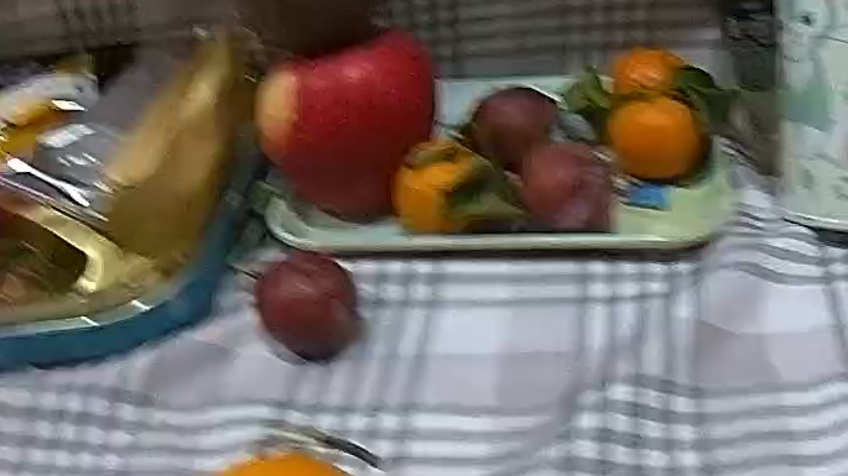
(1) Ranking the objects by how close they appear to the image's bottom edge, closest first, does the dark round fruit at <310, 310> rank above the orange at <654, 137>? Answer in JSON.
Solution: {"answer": "yes"}
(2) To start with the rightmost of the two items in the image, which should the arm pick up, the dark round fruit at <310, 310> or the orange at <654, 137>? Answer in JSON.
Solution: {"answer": "the orange"}
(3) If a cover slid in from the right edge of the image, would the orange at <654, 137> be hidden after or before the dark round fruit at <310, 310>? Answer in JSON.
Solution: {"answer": "before"}
